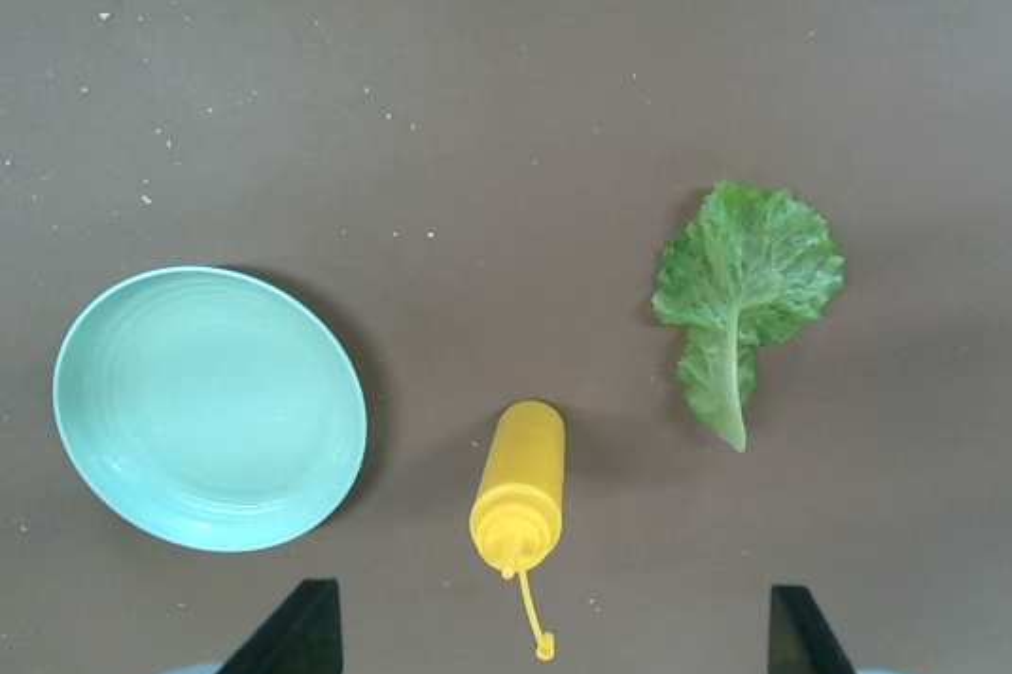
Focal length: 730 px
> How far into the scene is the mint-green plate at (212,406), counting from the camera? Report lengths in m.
approx. 0.492 metres
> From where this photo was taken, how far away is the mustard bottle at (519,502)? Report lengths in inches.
approx. 14.4 inches
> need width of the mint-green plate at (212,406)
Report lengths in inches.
approx. 7.7 inches
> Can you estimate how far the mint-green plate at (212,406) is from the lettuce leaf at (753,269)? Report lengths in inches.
approx. 14.7 inches
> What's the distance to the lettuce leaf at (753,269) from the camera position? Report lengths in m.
approx. 0.471 metres
